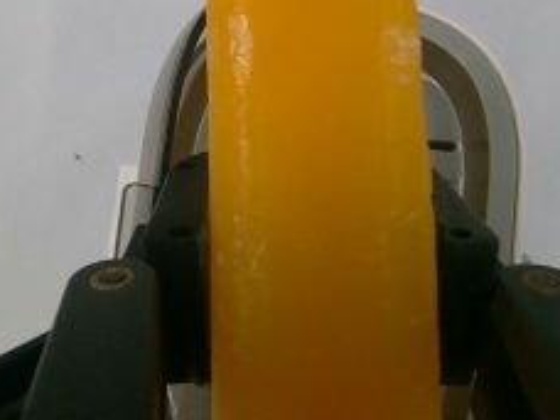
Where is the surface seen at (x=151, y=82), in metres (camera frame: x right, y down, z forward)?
(-0.043, -0.042, 0.175)

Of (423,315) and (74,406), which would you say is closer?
(74,406)

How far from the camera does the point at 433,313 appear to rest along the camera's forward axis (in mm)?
77

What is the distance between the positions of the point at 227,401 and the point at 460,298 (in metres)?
0.038

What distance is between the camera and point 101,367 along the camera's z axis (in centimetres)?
6.0

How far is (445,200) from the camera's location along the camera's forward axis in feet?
0.311

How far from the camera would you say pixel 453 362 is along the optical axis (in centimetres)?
8.5

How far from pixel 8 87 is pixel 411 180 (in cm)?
14.9

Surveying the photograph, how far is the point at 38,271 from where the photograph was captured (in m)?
0.166

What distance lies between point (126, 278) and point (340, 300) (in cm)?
3.1

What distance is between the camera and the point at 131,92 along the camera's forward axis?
17.5cm

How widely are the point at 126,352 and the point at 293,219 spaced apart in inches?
1.13

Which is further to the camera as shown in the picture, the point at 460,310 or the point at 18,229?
the point at 18,229

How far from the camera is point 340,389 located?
0.243 feet

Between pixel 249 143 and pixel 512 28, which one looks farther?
pixel 512 28

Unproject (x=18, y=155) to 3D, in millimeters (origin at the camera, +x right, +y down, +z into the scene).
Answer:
(-85, -18, 171)

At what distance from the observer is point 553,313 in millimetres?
71

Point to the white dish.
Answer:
(480, 111)
